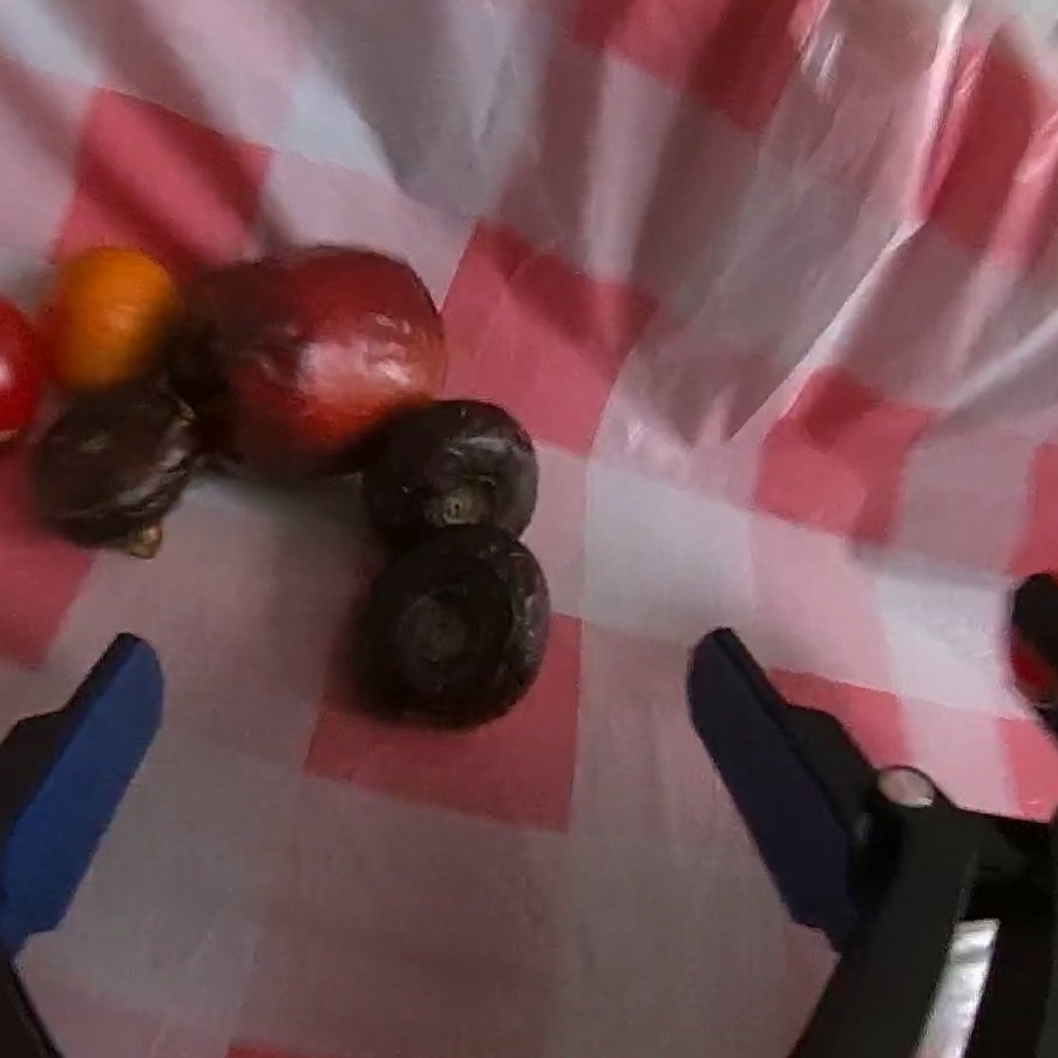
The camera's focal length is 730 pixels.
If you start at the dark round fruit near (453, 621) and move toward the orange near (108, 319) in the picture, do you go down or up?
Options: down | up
up

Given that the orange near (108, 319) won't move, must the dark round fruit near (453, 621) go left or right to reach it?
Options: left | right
left

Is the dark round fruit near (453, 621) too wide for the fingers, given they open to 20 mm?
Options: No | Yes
Yes

